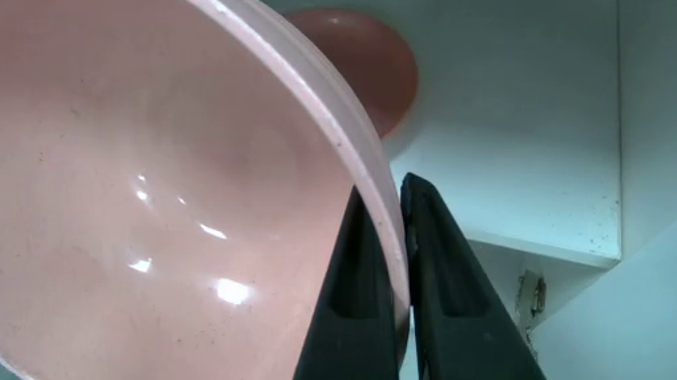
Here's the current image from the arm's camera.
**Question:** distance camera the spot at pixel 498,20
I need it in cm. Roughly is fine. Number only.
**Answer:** 33

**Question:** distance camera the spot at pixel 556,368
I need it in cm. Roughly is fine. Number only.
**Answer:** 33

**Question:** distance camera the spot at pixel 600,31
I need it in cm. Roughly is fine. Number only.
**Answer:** 31

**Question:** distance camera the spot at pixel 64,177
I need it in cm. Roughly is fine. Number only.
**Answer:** 15

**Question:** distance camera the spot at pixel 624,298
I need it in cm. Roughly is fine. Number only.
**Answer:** 24

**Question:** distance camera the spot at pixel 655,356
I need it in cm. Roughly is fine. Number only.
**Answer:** 21

